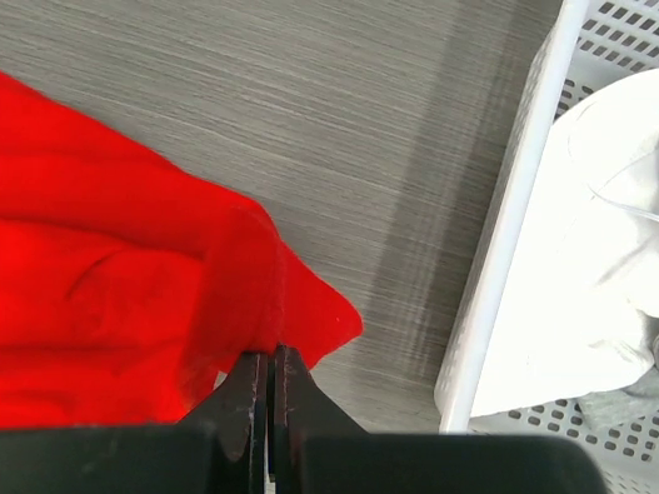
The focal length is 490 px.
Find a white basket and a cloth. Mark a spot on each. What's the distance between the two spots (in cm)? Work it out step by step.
White basket: pixel (602, 40), depth: about 34.4 cm
Cloth: pixel (588, 299), depth: about 30.9 cm
Gap in the image plane: about 18.7 cm
Depth gap = 34.4 - 30.9 = 3.5 cm
Distance = sqrt(gap in the image plane^2 + depth gap^2) = sqrt(18.7^2 + 3.5^2) = 19.0 cm
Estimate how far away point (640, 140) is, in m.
0.311
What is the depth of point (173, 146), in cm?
33.0
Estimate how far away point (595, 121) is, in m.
0.314
